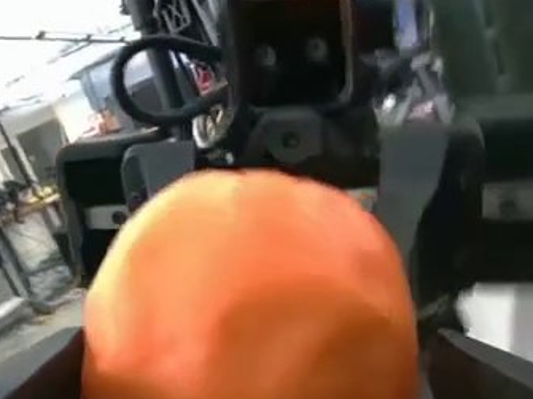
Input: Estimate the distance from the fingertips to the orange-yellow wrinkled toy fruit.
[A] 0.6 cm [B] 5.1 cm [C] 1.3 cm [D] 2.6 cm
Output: D
